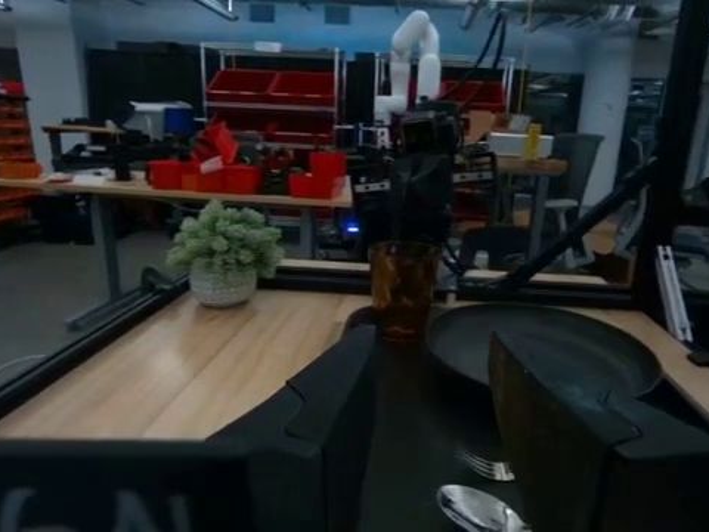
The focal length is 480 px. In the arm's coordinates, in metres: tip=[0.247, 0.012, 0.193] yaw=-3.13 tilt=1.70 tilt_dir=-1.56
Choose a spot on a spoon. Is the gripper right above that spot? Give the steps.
Spoon: pixel (468, 501)
Spot straight below the gripper: below the image
Error right in the image ≈ 0.052 m
Error up in the image ≈ 0.194 m
Image right, in the arm's axes = (cos(yaw), sin(yaw)) = (cos(-3.13), sin(-3.13)) = (-1.000, -0.012)
Image up, in the arm's axes = (-sin(yaw), cos(yaw)) = (0.012, -1.000)
Move = error right × image right + error up × image up = 0.052 × (-1.000, -0.012) + 0.194 × (0.012, -1.000) = (-0.050, -0.195) m
Goal = tip + move = (0.247, 0.012) + (-0.050, -0.195) = (0.197, -0.183) m
Length of the move = √((-0.050)² + (-0.195)²) = 0.201 m
Lined up (within 0.02 m)? 0.201 ≥ 0.02, so no
